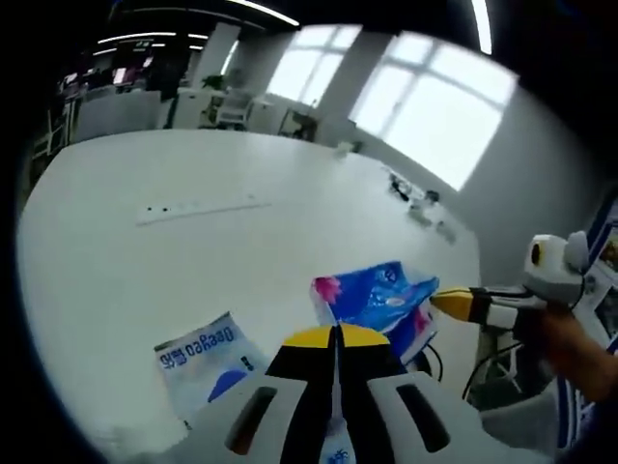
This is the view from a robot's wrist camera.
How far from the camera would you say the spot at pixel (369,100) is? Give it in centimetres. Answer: 222.3 cm
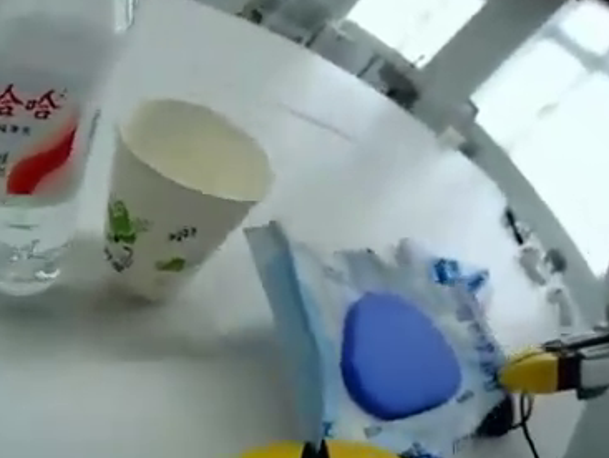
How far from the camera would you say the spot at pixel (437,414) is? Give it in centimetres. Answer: 16.4 cm
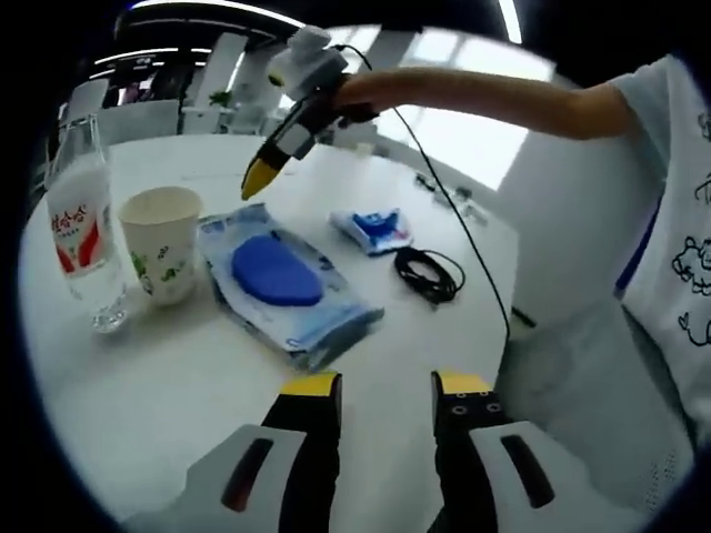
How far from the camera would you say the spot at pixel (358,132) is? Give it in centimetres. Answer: 143.2 cm
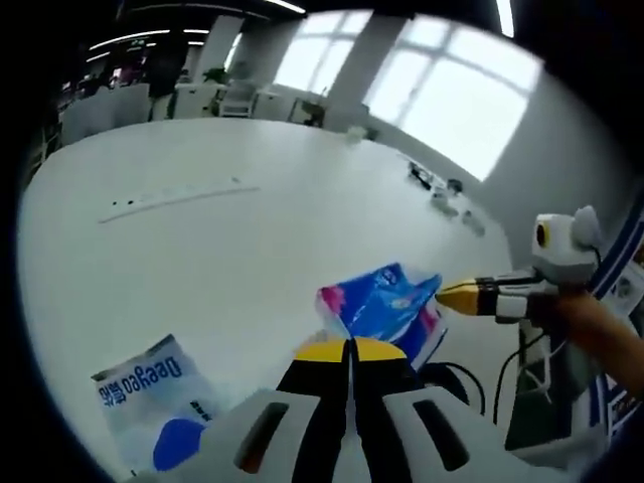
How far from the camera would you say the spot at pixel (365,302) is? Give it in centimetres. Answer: 17.3 cm
